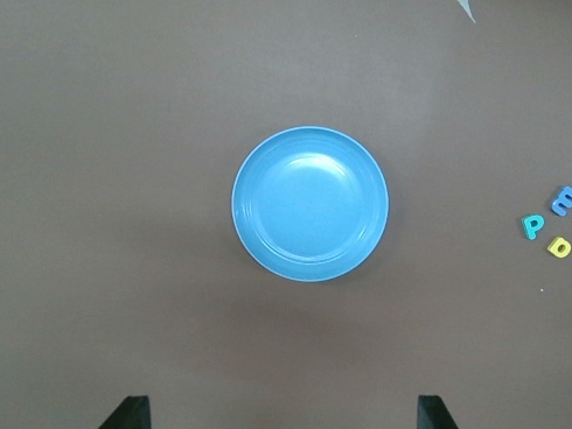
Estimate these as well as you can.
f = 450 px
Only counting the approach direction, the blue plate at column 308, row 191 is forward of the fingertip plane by 43.0 cm.
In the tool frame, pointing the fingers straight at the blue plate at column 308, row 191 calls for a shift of 0.3 cm right and 8.1 cm up.
